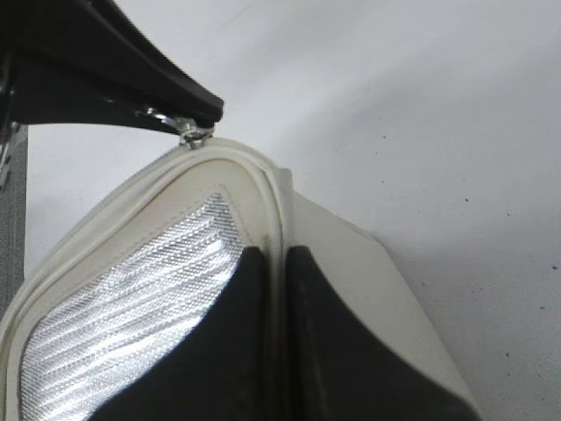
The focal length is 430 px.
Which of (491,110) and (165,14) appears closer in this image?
(491,110)

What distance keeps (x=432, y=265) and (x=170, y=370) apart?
22.4cm

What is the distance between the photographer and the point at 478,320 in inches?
9.69

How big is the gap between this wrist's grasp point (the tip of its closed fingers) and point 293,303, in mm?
29

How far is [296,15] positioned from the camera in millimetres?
356

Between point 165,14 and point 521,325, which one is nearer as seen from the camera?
point 521,325

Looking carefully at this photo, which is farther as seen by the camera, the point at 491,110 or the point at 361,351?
the point at 491,110

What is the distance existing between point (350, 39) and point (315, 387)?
30.4 cm

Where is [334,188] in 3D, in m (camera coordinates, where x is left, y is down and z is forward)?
(-0.037, -0.004, 0.302)

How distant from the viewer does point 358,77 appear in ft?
1.03

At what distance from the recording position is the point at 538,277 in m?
0.24

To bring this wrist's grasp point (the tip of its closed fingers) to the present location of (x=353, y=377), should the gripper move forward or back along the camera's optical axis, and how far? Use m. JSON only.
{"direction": "back", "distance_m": 0.057}

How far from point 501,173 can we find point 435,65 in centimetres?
8.5

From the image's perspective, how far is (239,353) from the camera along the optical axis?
7.2 centimetres

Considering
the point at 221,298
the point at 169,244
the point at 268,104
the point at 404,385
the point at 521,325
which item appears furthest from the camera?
the point at 268,104

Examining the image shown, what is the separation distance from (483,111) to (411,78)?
0.174ft

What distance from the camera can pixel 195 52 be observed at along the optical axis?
405 mm

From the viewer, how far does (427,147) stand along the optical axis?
10.93 inches

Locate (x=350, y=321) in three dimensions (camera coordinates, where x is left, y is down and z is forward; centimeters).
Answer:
(-1.3, 2.4, 8.2)

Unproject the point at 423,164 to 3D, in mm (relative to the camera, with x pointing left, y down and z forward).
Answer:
(-91, -19, 276)

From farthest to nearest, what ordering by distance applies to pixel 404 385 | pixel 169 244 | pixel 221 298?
pixel 169 244 > pixel 221 298 > pixel 404 385

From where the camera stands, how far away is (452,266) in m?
0.26

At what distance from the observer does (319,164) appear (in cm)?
31.2

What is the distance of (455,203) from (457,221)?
11 millimetres

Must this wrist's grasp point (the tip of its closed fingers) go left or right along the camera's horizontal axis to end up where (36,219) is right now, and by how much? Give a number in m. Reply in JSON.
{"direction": "left", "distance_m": 0.253}

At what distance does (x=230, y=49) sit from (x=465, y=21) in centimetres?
19.2

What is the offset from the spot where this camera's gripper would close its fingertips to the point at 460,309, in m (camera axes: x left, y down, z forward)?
(-0.104, 0.041, 0.130)
